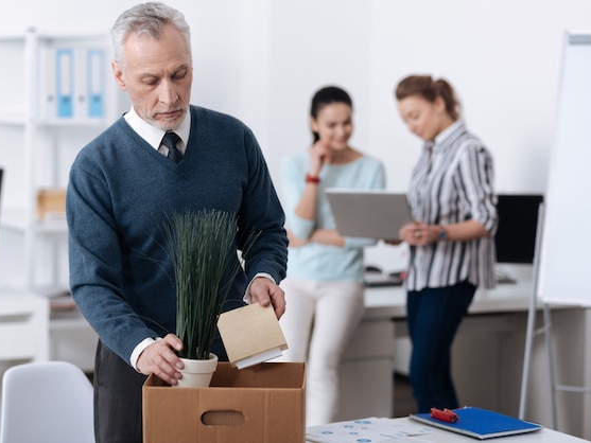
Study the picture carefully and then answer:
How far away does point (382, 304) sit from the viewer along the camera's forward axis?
408 cm

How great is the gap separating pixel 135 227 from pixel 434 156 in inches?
82.1

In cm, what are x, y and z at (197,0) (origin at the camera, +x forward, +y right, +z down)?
(574, -56, -128)

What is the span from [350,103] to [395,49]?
2.07 meters

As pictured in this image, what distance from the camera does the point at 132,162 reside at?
193 centimetres

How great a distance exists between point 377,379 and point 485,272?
2.26 feet

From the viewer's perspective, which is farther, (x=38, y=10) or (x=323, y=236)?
(x=38, y=10)

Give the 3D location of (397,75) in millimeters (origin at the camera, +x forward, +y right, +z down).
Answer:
(5841, 598, -856)

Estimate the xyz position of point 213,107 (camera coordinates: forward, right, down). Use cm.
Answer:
(580, -48, -67)

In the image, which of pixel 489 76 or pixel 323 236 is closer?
pixel 323 236

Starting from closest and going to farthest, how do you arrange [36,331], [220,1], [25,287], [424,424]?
1. [424,424]
2. [36,331]
3. [25,287]
4. [220,1]

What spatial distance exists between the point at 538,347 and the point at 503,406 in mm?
425

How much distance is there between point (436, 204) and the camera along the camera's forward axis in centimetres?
375

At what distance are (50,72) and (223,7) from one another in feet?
4.58

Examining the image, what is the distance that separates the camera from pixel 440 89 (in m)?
3.83

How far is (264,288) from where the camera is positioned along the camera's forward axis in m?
1.83

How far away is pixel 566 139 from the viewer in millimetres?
3175

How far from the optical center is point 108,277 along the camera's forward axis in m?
1.88

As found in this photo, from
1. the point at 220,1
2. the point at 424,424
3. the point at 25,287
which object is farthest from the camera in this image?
the point at 220,1

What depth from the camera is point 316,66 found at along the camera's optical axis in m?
5.88

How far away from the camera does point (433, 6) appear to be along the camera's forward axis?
18.1ft

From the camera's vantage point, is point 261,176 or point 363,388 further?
point 363,388

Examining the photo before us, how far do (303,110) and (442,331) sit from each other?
2.46 metres
